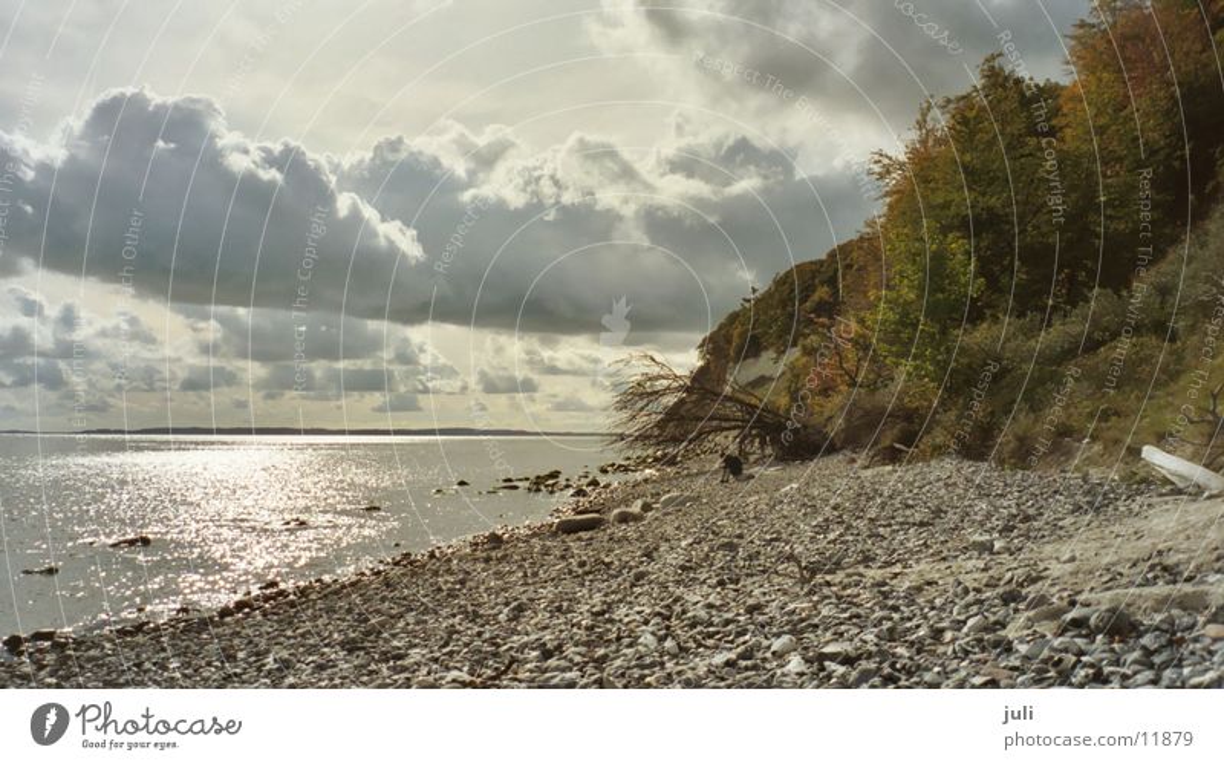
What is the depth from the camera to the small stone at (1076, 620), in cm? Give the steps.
Opposite edges: (1060, 626), (1097, 610)
Physical size parallel to the image plane ≈ 40.7 cm
Apparent size = √((1097 − 1060)² + (626 − 610)²) = 40 px
Focal length ≈ 860 px
Depth = focal length × physical size / apparent size = 860 × 40.7 / 40 = 875.0 cm
